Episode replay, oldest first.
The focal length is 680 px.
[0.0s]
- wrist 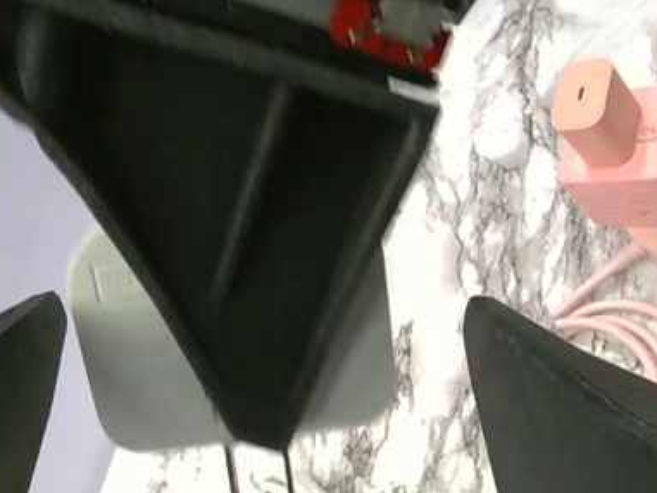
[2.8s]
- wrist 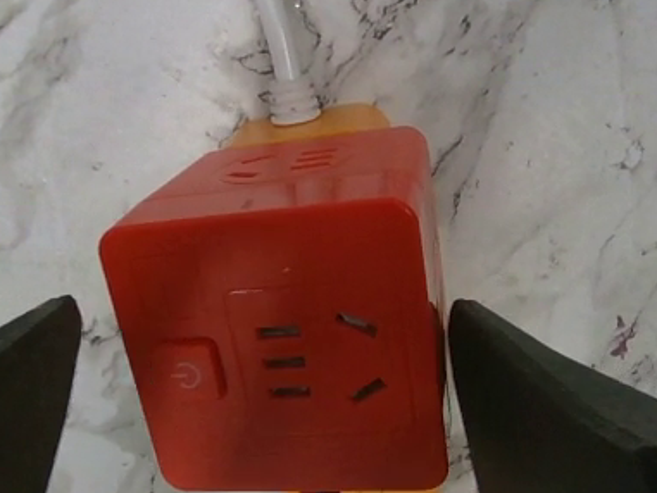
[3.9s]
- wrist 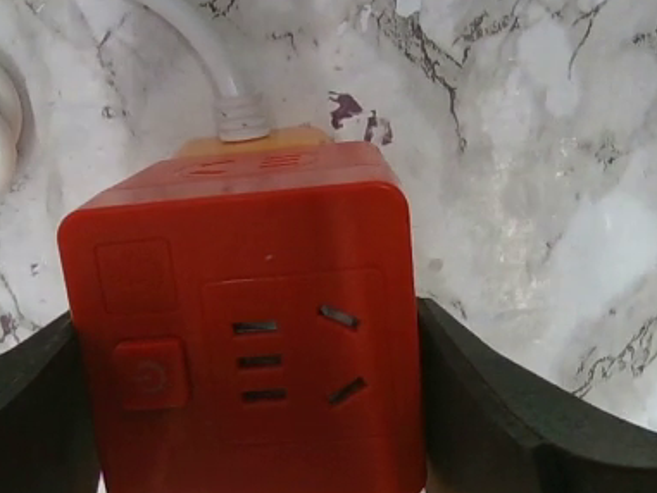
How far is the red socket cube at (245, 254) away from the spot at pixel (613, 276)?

Approx. 140 mm

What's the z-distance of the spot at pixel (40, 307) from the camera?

Approx. 210 mm

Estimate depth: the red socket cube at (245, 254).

Approx. 111 mm

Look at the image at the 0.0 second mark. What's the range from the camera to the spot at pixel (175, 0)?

Approx. 99 mm

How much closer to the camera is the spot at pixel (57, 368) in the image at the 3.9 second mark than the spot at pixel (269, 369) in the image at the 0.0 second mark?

35 mm

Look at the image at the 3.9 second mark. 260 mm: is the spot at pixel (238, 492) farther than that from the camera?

No

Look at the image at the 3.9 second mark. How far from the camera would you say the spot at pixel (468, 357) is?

Approx. 107 mm

